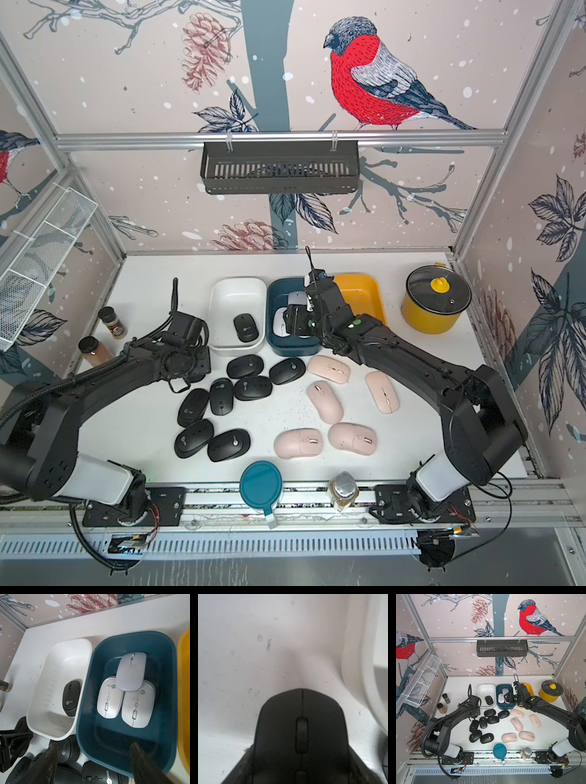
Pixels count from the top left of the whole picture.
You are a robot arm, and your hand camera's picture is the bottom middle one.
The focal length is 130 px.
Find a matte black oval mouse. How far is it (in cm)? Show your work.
Position in the image: (301, 723)
Edge pixels: (254, 741), (347, 741)
Size in the image = 347 − 254 = 93 px
Real size ≈ 5.4 cm
Distance = focal length × real size ÷ size in the image = 130 × 5.4 ÷ 93 = 7.5 cm
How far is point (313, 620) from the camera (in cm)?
12.6
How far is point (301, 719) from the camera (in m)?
0.07
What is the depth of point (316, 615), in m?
0.13
